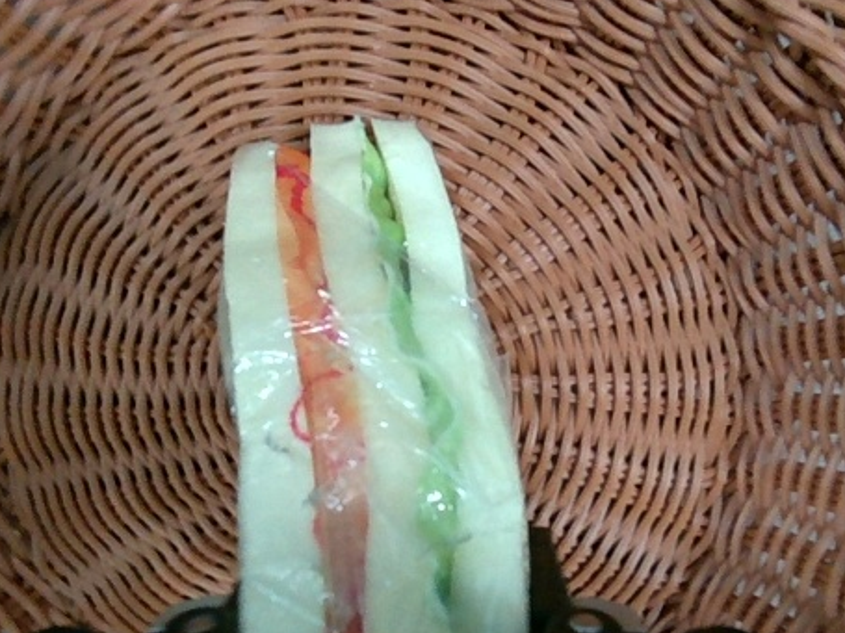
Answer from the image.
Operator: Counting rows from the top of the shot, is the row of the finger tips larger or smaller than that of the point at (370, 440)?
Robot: Larger.
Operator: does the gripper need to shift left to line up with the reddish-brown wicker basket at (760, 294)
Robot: No.
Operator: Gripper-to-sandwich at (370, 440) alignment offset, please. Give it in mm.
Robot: Left 5 millimetres, up 41 millimetres.
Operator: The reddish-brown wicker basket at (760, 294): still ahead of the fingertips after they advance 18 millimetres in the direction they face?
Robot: Yes.
